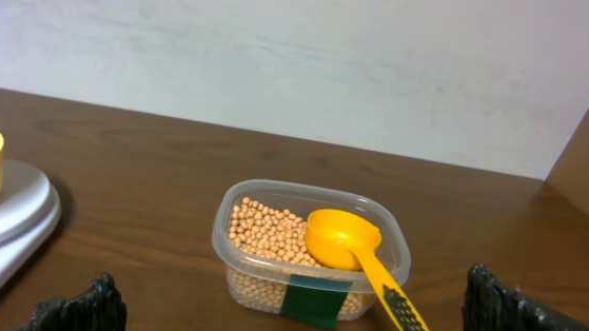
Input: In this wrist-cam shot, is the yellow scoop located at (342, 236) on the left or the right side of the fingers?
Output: right
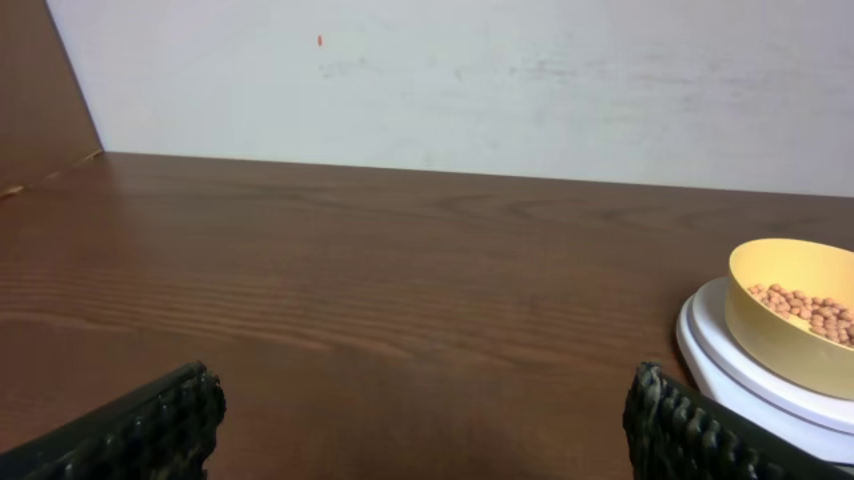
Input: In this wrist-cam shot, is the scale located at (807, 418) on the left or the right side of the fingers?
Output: right
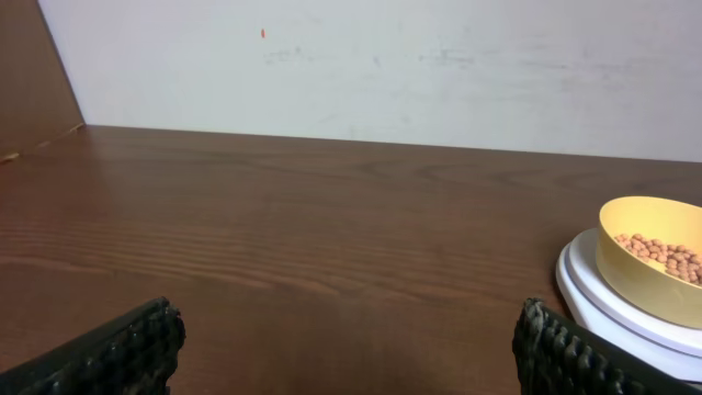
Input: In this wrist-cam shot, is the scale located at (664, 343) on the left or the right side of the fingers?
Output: right
